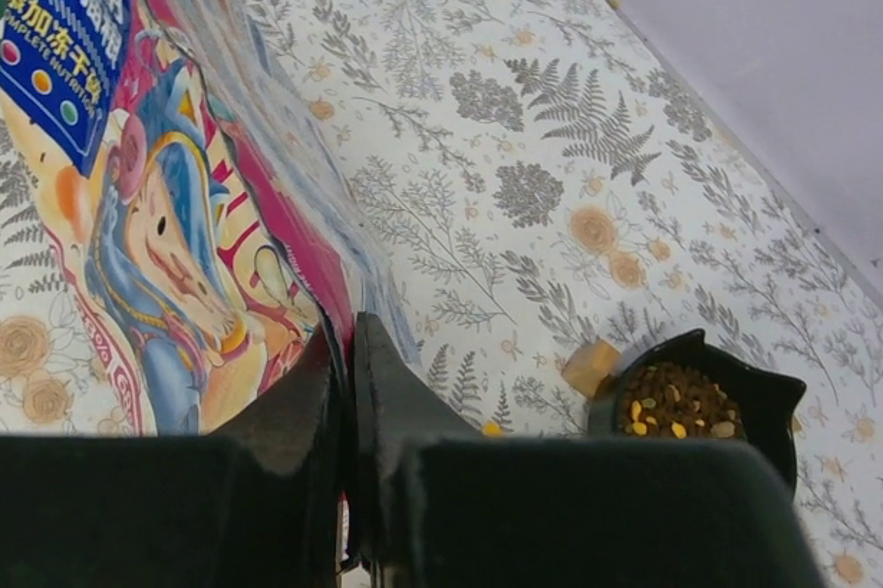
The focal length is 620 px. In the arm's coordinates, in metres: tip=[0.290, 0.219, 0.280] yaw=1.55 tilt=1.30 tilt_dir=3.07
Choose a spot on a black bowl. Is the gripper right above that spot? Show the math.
Black bowl: at (765, 393)
Spot straight below the gripper: (289, 452)
Error right in the picture: about 0.308 m
Error up in the picture: about 0.034 m
Picture right, in the arm's axes = (cos(yaw), sin(yaw)) = (cos(1.55), sin(1.55)) = (0.021, 1.000)
Picture up, in the arm's axes = (-sin(yaw), cos(yaw)) = (-1.000, 0.021)
Move = error right * picture right + error up * picture up = 0.308 * (0.021, 1.000) + 0.034 * (-1.000, 0.021) = (-0.028, 0.309) m
Target = tip + move = (0.290, 0.219) + (-0.028, 0.309) = (0.262, 0.528) m
Length of the move = sqrt((-0.028)^2 + 0.309^2) = 0.310 m
Lined up (within 0.02 m)? 0.310 >= 0.02, so no
